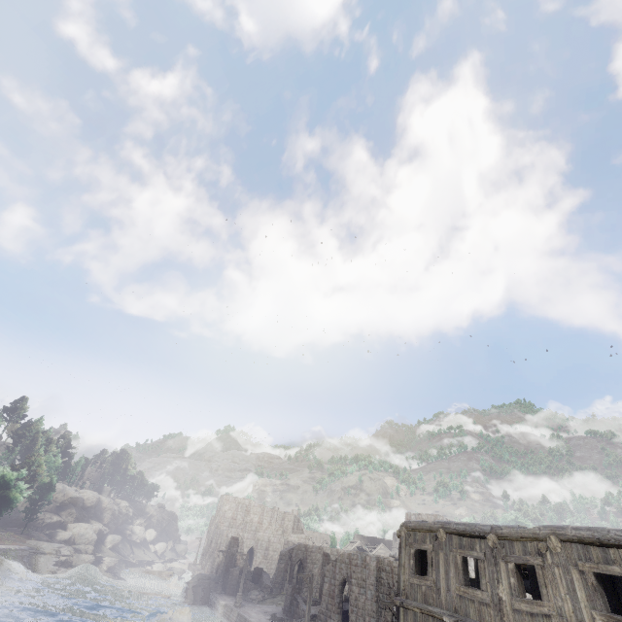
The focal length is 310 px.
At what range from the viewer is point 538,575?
10.2 metres

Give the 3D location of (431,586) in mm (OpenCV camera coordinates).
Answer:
(4970, 11316, 12773)

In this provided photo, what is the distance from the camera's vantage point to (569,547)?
32.7 feet

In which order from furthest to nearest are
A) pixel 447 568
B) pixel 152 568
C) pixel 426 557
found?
pixel 152 568 → pixel 426 557 → pixel 447 568

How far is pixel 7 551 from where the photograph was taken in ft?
158

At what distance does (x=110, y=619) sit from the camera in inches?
1268

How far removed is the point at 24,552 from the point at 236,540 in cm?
3407

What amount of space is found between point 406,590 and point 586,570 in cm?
736

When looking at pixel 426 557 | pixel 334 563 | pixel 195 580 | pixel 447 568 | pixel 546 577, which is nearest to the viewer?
pixel 546 577

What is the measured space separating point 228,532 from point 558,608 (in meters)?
58.6

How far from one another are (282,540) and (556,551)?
70817mm

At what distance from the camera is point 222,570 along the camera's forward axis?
48.6m

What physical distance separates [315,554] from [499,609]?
4899cm

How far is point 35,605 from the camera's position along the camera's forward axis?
31516 millimetres

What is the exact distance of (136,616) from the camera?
113ft

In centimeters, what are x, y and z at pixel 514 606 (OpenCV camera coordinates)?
(680, 988, 1038)

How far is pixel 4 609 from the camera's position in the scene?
2866 cm

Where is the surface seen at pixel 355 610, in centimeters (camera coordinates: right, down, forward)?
(395, 2677, 2777)

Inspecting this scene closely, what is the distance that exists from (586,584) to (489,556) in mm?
3026

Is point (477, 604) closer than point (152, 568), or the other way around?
point (477, 604)

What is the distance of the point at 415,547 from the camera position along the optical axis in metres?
14.1

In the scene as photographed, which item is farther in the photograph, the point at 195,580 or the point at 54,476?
the point at 54,476

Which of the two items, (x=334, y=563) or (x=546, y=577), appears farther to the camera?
(x=334, y=563)
